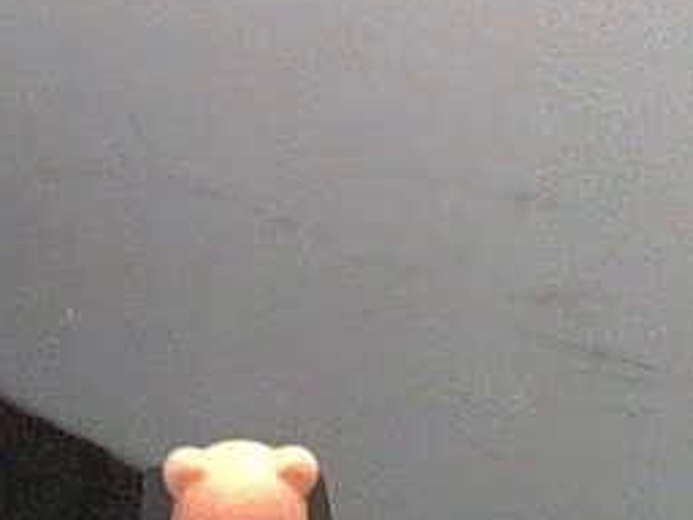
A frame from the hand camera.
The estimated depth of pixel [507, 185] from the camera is 47.3 centimeters.
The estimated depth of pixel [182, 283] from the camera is 59.0 centimeters.
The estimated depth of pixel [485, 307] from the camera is 49.4 centimeters.
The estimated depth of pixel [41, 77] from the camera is 61.2 centimeters.
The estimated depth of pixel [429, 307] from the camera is 51.0 centimeters.
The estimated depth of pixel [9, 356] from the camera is 68.9 centimeters.
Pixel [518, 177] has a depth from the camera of 46.9 centimeters.
